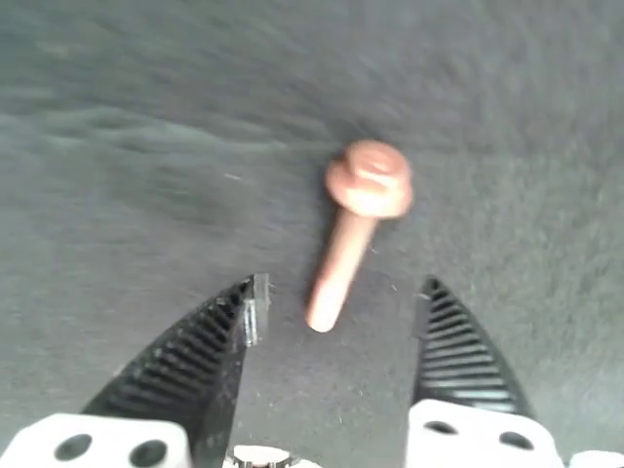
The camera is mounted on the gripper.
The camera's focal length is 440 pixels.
Measured from the camera, the farther of pixel 281,316 and the copper bolt at pixel 356,218 is pixel 281,316.
From the lens, pixel 373,233 is about 134 millimetres away.
Pixel 311,157 sits 115 millimetres from the camera.
